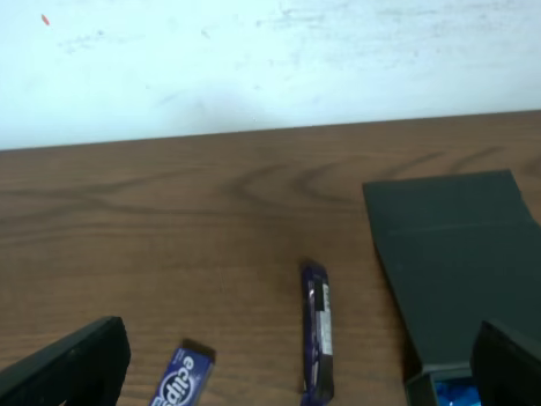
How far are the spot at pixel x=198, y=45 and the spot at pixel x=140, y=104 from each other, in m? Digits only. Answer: 0.128
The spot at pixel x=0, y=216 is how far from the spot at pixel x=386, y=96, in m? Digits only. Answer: 0.551
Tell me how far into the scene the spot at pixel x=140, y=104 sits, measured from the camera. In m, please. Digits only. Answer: 0.542
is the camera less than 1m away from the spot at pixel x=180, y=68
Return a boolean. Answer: true
